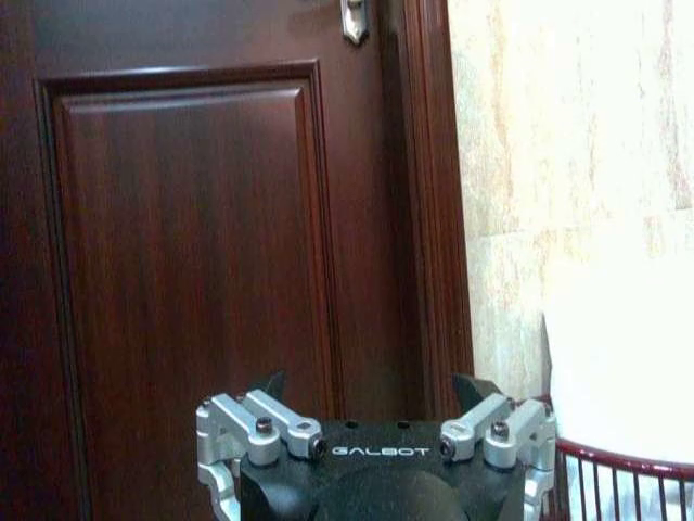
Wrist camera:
### Would you say the towel at (618, 357) sits under 10 inches away from the camera? Answer in JSON.
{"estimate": false}

### Would you say the door panel at (196, 270) sits under 10 inches away from the camera? Answer in JSON.
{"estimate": false}

### Would you say point (324, 73) sits under 30 inches away from the camera? Answer in JSON.
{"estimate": true}

### Would you say point (330, 319) sits under 10 inches away from the camera? Answer in JSON.
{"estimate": false}

### Would you say point (634, 350) sits under 10 inches away from the camera? Answer in JSON.
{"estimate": false}

### Would you say point (665, 163) sits under 61 inches away from the camera? Answer in JSON.
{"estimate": true}

### What's the 3D distance the door panel at (196, 270) to the towel at (618, 357) in inches? Answer in JSON.
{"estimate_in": 28.5}

### Not the pixel distance, the real one: how far is point (330, 319) from point (633, 39) in inches? Answer in JSON.
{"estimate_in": 25.3}

